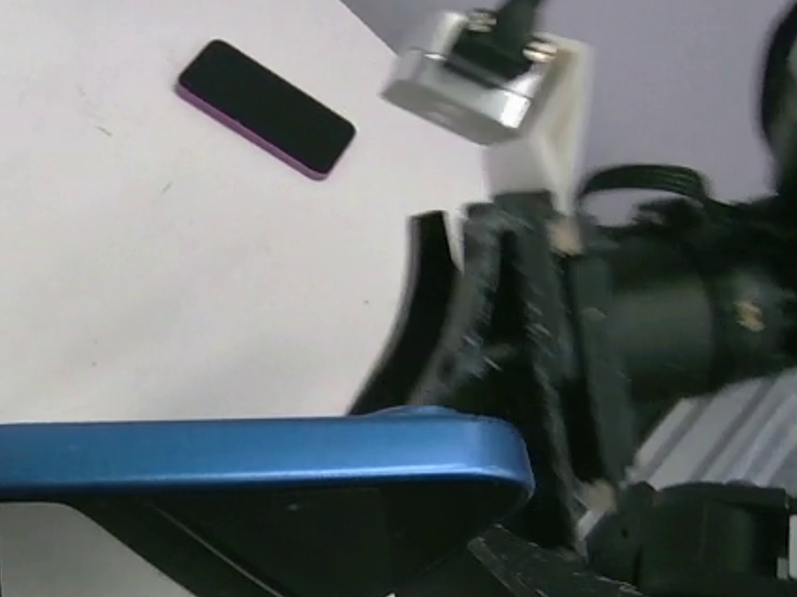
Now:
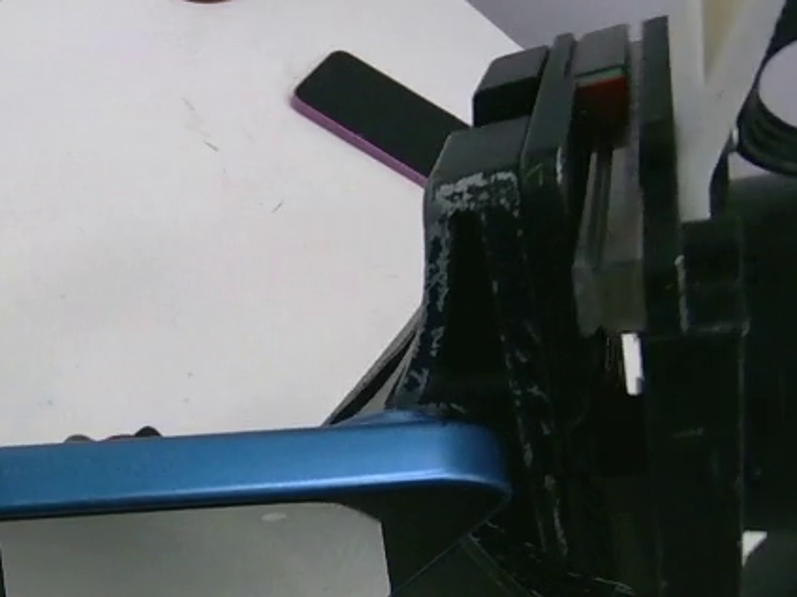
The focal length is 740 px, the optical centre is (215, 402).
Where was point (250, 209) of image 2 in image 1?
[143, 191]
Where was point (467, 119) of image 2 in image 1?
[331, 104]
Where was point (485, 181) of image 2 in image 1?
moved
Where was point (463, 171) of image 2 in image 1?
moved
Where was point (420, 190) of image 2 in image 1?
[291, 171]
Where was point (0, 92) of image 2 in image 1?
out of view
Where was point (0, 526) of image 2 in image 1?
on the gripper
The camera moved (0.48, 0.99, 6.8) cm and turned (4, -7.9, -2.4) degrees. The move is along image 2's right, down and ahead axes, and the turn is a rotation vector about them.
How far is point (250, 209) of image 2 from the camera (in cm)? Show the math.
Same point in image 1: (143, 191)
Lens distortion: small
With the camera's turn undone = (143, 191) rotated by (-4, 7.9, 2.4) degrees = (253, 246)
Parallax in y = 246 − 209 = 37 px
Pixels from centre = 246 − 402 = -156 px
Depth = (focal length × move down − pixels from centre × move ahead) / parallax = (740 × 0.99 − (-156) × 6.8) / 37 = (732.6 − (-1060.8)) / 37 = 1793.4 / 37 = 48.5 cm
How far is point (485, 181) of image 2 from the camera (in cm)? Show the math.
Same point in image 1: it moved, so can't triangulate
Estimated depth ≈ 8.5 cm
